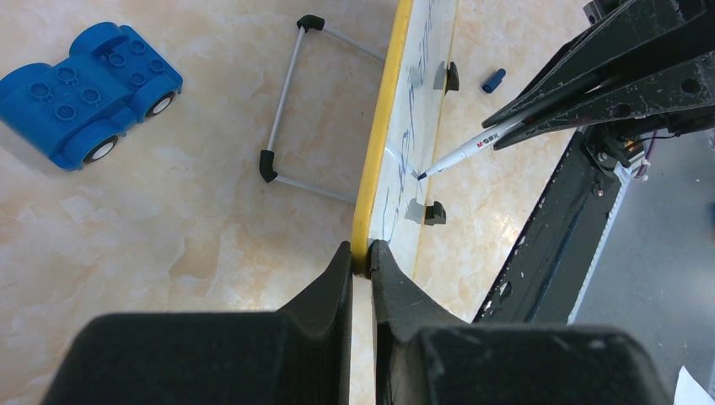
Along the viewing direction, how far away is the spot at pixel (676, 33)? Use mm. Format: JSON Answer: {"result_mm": 158}
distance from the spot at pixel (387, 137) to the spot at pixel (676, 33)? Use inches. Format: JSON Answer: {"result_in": 5.5}
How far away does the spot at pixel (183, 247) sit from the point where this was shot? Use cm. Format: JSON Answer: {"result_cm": 25.8}
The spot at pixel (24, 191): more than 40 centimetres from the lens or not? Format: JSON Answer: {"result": false}
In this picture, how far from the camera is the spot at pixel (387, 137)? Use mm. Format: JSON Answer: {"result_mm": 136}
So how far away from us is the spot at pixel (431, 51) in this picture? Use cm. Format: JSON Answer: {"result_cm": 22.3}
